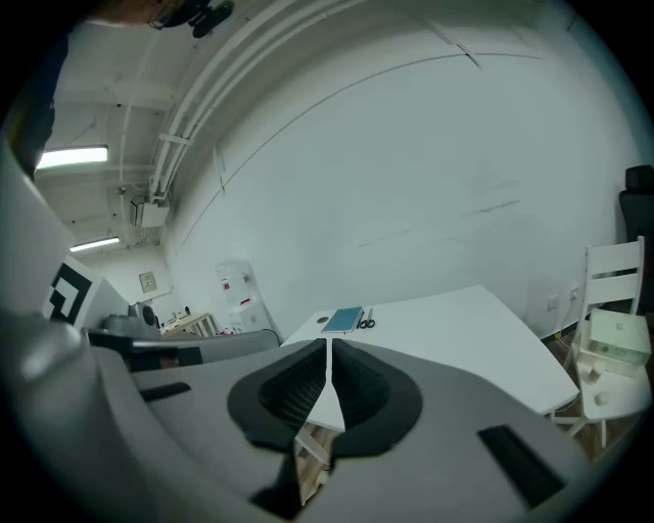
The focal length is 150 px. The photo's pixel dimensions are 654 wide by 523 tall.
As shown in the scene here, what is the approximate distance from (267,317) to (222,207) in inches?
52.60

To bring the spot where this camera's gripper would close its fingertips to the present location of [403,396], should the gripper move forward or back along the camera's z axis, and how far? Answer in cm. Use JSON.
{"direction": "back", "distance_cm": 6.6}

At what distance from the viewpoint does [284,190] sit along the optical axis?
110.2 cm

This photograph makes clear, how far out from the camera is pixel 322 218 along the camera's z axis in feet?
3.358

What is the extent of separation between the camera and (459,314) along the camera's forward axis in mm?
441

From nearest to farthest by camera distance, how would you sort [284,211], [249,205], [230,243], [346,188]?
[346,188] → [284,211] → [249,205] → [230,243]

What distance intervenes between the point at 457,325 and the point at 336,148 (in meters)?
1.114

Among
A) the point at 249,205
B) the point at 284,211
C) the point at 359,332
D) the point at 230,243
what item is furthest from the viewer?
the point at 230,243

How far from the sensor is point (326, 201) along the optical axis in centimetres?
98.1

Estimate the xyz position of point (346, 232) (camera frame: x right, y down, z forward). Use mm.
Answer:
(116, -192, 972)

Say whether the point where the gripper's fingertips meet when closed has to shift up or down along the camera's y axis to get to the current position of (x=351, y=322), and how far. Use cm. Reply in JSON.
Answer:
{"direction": "down", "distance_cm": 22.0}

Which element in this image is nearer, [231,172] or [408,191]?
[408,191]

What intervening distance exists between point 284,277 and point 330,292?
1.447ft

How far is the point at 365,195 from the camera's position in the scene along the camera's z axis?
86.9cm

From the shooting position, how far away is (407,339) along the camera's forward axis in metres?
0.446

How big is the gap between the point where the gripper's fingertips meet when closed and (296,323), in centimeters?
137.8

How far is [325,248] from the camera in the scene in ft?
3.495

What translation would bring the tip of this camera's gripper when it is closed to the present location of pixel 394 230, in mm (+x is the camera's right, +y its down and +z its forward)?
(388, -238, 735)

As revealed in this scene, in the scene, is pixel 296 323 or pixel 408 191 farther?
pixel 296 323

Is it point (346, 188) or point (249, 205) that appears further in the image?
point (249, 205)

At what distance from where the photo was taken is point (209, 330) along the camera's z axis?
8.065 feet

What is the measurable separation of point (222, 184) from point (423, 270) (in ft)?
6.848

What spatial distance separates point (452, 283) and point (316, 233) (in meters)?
0.919

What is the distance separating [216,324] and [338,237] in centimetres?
286.6

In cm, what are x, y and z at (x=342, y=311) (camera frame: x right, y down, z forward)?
(7.7, 26.8, 82.2)

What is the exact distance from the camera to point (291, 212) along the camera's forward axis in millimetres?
1119

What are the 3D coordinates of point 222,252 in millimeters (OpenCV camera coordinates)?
(-1319, -118, 1689)
